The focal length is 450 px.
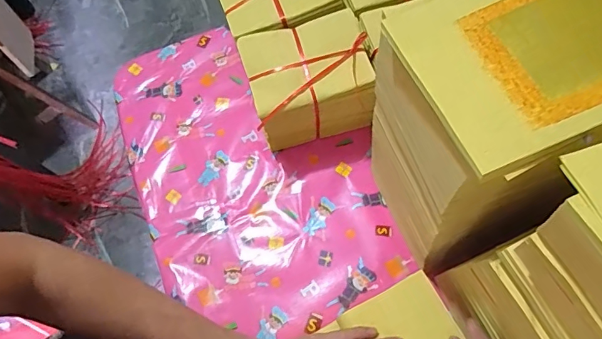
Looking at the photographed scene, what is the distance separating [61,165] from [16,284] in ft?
4.55

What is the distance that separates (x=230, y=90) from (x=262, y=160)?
13.5cm

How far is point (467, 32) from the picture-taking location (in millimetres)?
361

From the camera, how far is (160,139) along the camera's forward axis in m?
0.71

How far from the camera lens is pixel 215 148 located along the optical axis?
2.301 ft

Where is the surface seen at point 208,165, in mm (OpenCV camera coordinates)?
(-141, -7, 690)

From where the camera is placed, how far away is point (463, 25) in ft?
1.20

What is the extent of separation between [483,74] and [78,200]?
55.13 inches

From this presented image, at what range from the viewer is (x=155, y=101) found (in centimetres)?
73.6

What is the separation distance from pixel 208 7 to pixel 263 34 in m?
1.32

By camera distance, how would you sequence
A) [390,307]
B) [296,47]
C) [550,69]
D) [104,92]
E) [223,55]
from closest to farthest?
[550,69], [390,307], [296,47], [223,55], [104,92]

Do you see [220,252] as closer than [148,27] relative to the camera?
Yes

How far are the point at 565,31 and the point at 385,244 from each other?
1.180ft

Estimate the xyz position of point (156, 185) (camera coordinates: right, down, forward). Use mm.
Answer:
(-219, 24, 688)

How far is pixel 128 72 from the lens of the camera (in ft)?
2.49

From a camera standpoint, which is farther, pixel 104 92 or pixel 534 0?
pixel 104 92

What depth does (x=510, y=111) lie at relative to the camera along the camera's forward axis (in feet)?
1.07

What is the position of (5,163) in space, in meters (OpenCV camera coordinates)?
(-0.750, -0.016, 1.154)

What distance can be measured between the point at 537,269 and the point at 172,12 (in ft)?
5.50

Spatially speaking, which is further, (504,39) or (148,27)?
(148,27)

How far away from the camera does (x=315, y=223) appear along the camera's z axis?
2.123ft

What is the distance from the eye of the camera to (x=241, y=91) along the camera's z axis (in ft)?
2.39

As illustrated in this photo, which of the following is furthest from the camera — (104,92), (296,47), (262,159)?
(104,92)
